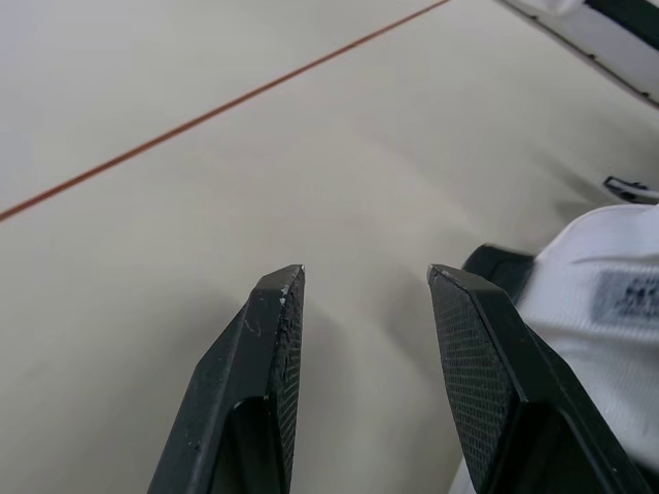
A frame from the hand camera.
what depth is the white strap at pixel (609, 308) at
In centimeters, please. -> ~9.8 centimeters
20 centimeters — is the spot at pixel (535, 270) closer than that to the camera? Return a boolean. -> True
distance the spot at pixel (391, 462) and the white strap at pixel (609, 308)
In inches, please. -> ~2.5 inches
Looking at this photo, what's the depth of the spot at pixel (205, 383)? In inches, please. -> ~2.5 inches
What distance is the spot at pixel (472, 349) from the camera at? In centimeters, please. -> ~7.2 centimeters
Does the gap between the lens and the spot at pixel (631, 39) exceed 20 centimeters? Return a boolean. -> True
